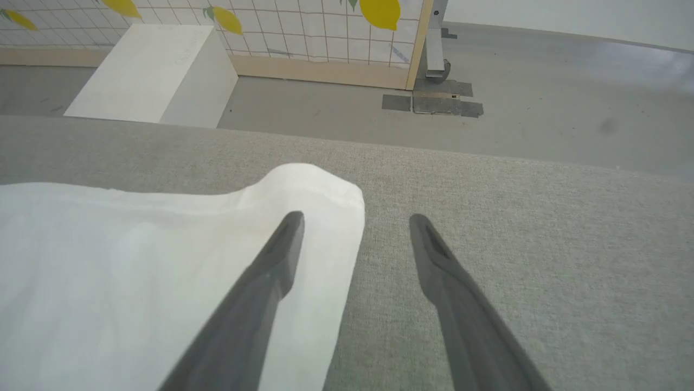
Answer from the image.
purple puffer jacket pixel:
not in view
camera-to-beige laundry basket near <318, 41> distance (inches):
no beige laundry basket in view
